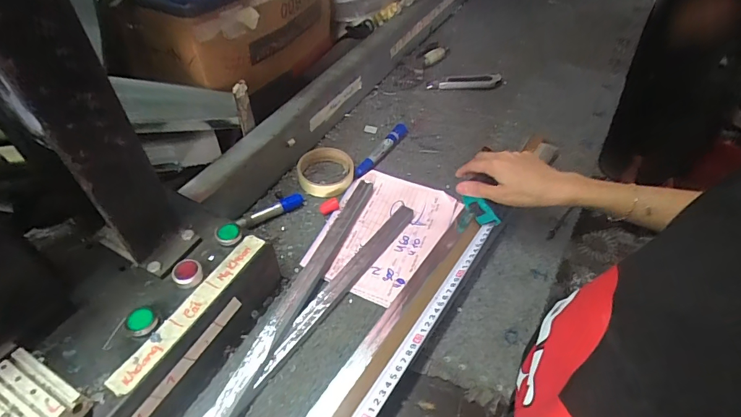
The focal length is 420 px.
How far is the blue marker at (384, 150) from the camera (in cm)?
68.9
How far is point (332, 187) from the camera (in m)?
0.638
